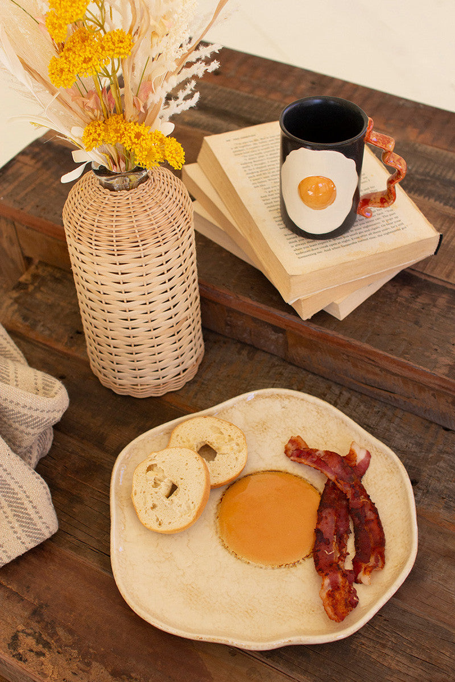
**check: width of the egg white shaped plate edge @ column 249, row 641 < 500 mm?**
yep

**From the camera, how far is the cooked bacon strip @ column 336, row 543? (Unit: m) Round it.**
approx. 0.84 m

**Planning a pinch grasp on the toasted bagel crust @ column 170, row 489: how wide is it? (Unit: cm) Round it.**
approx. 7 cm

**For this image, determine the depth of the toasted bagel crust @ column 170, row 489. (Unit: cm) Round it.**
approx. 88 cm

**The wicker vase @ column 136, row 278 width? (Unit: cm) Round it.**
approx. 11 cm

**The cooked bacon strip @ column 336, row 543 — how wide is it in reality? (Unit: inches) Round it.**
approx. 1 in

